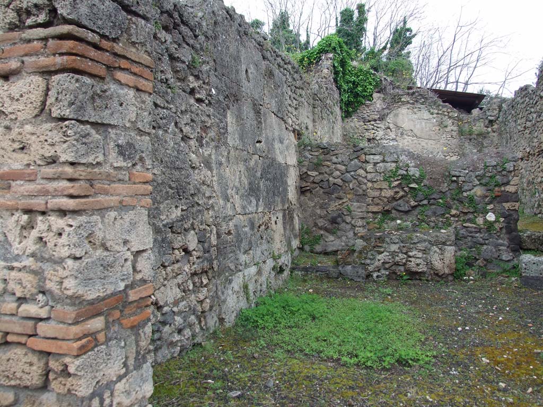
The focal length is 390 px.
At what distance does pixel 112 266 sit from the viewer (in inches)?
78.0

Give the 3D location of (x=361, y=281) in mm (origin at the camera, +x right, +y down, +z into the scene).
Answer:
(1422, 1237, 6121)

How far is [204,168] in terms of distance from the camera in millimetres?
3686

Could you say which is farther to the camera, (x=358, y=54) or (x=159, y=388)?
(x=358, y=54)

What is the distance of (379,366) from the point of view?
3305 mm

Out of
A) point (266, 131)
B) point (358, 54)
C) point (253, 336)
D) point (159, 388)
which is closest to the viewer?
point (159, 388)

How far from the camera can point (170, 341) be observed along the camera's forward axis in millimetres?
3117

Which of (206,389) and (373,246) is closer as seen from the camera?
(206,389)

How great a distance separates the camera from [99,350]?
1889 mm

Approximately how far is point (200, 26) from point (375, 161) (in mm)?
4147

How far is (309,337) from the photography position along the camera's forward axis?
385 cm

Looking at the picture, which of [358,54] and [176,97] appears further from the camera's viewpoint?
[358,54]

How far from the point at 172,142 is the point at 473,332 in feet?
11.9

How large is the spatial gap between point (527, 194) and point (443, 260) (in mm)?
6685

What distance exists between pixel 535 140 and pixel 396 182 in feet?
21.4

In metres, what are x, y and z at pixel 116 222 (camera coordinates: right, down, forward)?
(-0.81, 0.10, 2.02)

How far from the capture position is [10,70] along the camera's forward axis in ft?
6.19

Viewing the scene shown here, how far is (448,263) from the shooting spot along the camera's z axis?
19.8 ft

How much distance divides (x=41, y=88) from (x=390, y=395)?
9.76 feet

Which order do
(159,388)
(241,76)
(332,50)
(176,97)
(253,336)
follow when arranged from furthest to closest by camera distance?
(332,50) > (241,76) > (253,336) > (176,97) > (159,388)

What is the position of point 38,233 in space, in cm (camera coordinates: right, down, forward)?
(-110, 14, 183)

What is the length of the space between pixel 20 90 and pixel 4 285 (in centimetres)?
95

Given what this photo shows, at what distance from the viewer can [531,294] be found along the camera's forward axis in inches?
210
